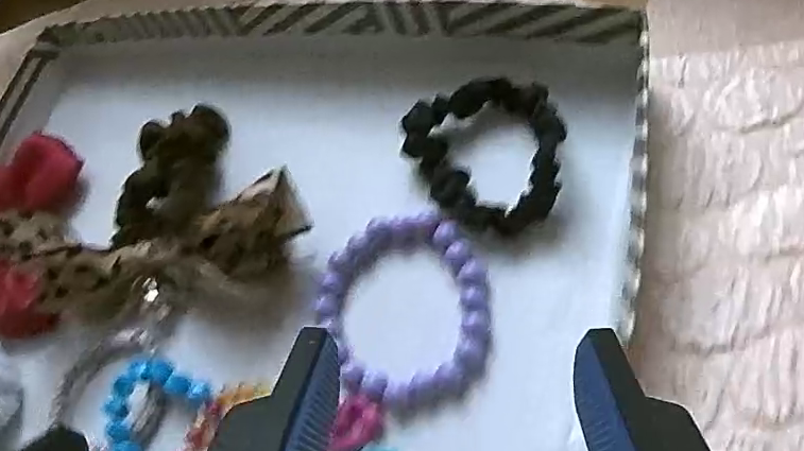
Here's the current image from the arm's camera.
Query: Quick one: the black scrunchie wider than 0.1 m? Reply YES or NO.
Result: NO
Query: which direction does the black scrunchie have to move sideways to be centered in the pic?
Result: Left
